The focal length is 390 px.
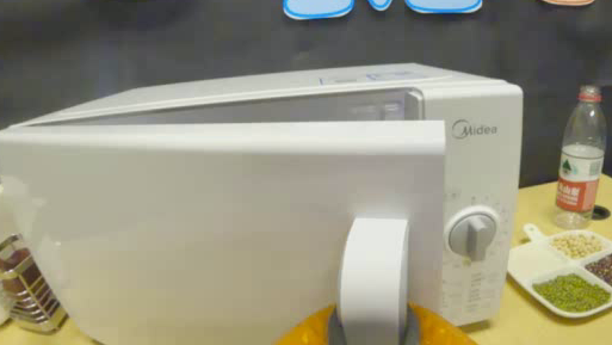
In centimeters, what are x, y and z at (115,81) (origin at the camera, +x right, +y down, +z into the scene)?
(-34.2, -16.8, 59.6)

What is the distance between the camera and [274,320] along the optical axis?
0.175 m

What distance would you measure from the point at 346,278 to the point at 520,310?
1.127ft

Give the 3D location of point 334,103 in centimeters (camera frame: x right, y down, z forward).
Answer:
(1.8, -5.1, 24.3)

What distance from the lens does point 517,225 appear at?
52.3cm

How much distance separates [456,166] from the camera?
0.257 meters

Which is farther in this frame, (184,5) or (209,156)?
(184,5)

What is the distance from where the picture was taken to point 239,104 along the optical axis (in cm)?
24.5

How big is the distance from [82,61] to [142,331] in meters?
0.566

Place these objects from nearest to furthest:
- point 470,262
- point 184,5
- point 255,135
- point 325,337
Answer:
point 325,337 → point 255,135 → point 470,262 → point 184,5

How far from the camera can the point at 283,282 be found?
163 millimetres

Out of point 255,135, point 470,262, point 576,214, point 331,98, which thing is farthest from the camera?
point 576,214

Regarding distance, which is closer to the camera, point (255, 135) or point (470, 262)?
point (255, 135)

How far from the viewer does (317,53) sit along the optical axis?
2.013 ft

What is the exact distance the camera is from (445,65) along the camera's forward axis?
2.073 feet

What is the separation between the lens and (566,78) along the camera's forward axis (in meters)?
0.633

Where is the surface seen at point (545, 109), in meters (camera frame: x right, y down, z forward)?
(0.481, -0.137, 0.650)

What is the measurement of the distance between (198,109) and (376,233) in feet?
0.544

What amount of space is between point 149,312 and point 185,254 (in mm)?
73

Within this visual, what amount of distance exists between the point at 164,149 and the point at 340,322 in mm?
103

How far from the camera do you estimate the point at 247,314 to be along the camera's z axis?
0.178 meters

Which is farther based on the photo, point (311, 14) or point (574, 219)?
point (311, 14)

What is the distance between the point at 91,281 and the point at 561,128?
32.40 inches
